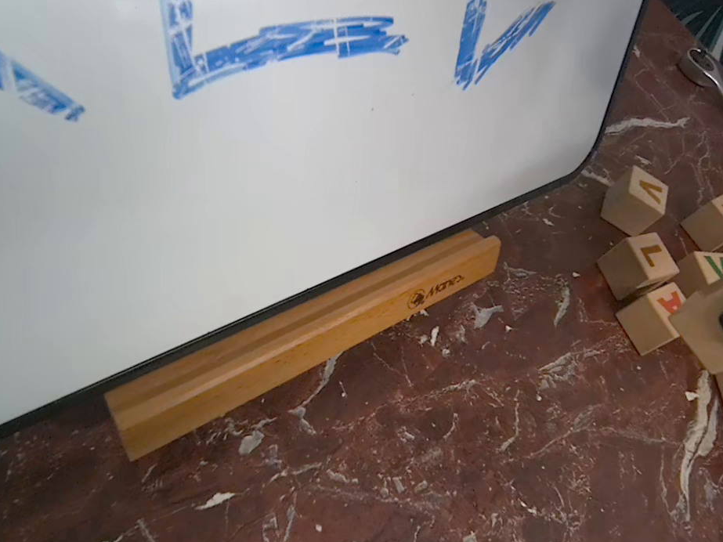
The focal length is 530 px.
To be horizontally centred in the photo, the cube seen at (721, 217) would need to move left.
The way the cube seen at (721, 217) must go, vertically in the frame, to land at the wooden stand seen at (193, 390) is down.
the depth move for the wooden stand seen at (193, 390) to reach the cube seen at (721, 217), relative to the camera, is farther
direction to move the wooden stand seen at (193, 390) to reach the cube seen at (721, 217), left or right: right
